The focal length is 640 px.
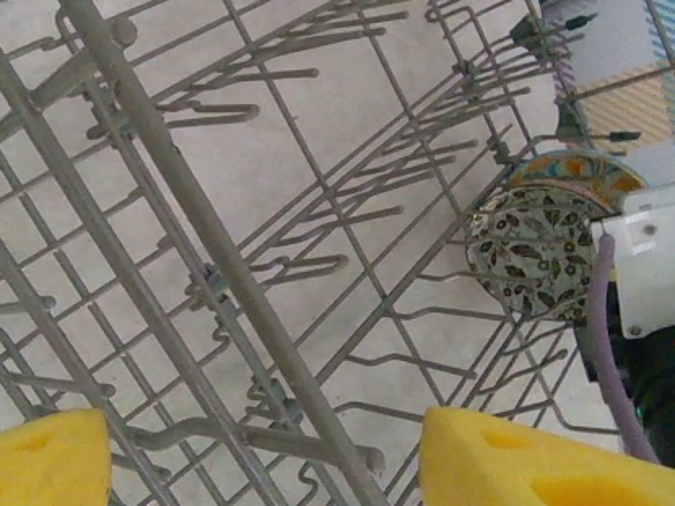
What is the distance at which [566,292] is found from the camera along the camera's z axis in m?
0.531

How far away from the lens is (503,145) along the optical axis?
1.838 ft

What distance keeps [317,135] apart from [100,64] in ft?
1.210

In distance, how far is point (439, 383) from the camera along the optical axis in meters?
0.507

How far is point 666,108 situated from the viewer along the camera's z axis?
712mm

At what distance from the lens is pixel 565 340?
0.610 m

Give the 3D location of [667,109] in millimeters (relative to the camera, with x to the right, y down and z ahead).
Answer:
(349, -154, 711)

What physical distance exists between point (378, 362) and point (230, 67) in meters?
0.219

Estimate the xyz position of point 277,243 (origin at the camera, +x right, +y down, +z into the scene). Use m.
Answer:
(-0.040, -0.007, 0.417)

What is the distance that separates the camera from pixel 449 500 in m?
0.086

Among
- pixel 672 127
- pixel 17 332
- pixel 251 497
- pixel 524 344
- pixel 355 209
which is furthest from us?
pixel 672 127

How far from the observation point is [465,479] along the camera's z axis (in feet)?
0.263

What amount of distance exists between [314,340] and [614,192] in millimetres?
248

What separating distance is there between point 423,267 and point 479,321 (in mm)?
75

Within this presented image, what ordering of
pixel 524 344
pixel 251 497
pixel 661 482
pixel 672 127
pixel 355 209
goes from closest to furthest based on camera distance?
pixel 661 482
pixel 251 497
pixel 355 209
pixel 524 344
pixel 672 127

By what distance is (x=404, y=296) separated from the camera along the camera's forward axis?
0.497 m

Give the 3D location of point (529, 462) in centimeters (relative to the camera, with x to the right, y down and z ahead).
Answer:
(2.1, 2.3, 7.7)

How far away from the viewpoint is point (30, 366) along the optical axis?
0.968 ft

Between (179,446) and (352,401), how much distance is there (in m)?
0.139

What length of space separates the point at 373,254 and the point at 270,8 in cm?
19.3

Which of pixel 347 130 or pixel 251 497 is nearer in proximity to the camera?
pixel 251 497

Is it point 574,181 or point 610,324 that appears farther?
point 574,181

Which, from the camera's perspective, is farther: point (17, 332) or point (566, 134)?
point (566, 134)
